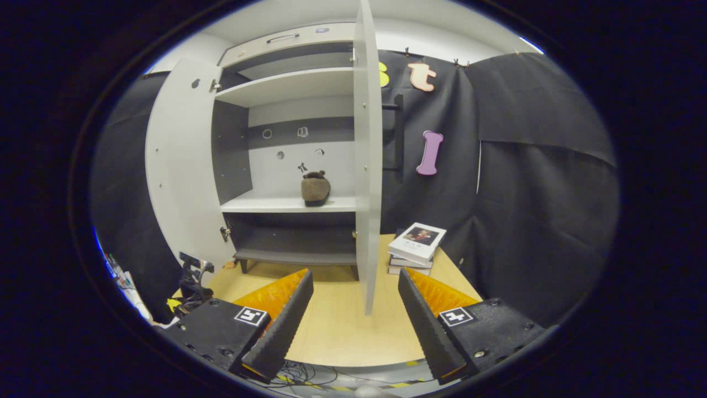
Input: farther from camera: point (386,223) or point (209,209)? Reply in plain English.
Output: Of point (386,223) and point (209,209), the more remote from the camera is point (386,223).
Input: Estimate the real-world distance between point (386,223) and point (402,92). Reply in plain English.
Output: Between point (386,223) and point (402,92), the distance is 91.9 centimeters.
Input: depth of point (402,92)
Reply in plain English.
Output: In camera coordinates, point (402,92) has a depth of 82.8 centimeters.
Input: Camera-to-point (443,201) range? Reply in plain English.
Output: From the viewpoint of this photo, point (443,201) is 99.4 centimeters away.
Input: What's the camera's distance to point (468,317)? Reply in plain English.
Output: Point (468,317) is at a depth of 5.6 centimeters.
